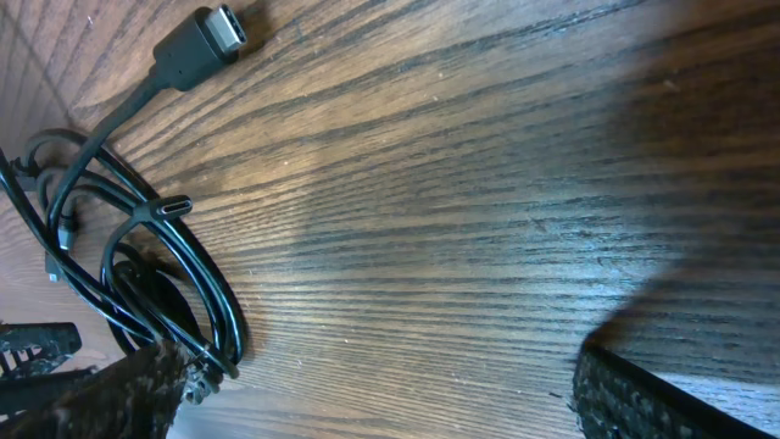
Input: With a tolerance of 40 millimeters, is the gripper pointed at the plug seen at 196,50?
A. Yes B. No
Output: B.
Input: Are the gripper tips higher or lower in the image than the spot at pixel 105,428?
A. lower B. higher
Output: B.
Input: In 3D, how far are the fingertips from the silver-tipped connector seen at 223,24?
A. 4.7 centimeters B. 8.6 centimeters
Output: B.
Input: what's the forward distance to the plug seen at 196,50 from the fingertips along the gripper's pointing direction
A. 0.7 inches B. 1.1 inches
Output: B.
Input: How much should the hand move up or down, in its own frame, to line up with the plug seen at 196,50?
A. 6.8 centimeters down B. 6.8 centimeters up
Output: B.
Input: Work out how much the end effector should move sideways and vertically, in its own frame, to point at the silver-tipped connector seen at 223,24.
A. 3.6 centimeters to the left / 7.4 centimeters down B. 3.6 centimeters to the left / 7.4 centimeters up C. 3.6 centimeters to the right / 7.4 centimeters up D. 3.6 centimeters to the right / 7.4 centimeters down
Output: B.
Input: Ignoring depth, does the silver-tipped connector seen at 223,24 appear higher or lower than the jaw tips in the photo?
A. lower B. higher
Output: B.
